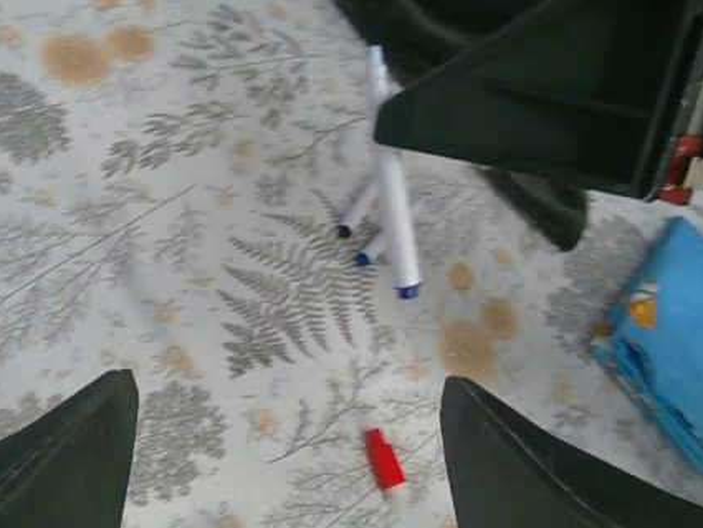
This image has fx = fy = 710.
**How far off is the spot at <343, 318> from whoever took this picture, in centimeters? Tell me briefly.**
The estimated depth of the spot at <343, 318> from the camera is 44.7cm.

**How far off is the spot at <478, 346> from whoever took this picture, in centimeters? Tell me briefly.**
The estimated depth of the spot at <478, 346> from the camera is 48.5cm.

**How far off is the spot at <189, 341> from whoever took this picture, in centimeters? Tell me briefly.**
The estimated depth of the spot at <189, 341> from the camera is 39.7cm.

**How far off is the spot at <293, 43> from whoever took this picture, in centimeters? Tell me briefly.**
The estimated depth of the spot at <293, 43> from the camera is 52.7cm.

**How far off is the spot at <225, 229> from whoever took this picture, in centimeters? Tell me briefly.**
The estimated depth of the spot at <225, 229> from the camera is 43.7cm.

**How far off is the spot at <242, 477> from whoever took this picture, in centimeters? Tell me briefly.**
The estimated depth of the spot at <242, 477> from the camera is 37.8cm.

